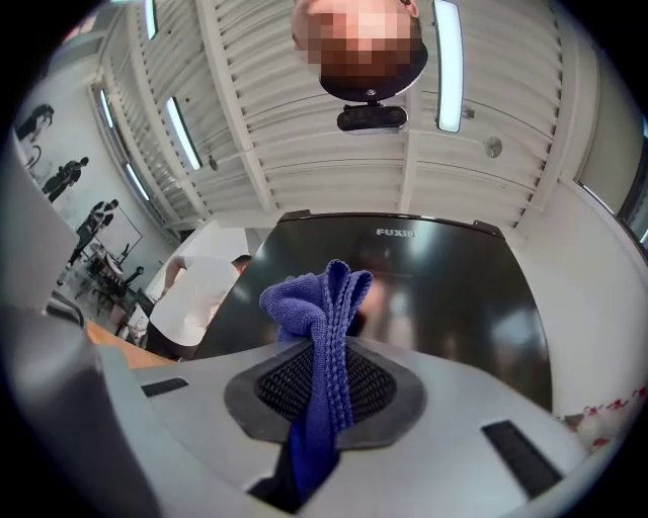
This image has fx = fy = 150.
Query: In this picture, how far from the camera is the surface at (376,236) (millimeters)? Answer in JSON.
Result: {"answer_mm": 187}
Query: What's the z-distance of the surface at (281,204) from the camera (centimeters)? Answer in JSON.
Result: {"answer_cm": 236.1}
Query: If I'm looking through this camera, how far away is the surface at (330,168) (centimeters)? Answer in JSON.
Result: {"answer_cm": 175.1}
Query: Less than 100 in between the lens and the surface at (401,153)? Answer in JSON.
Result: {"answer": true}
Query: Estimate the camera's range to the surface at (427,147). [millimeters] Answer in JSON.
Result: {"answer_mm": 1250}
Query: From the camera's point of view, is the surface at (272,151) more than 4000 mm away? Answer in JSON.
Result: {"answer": false}
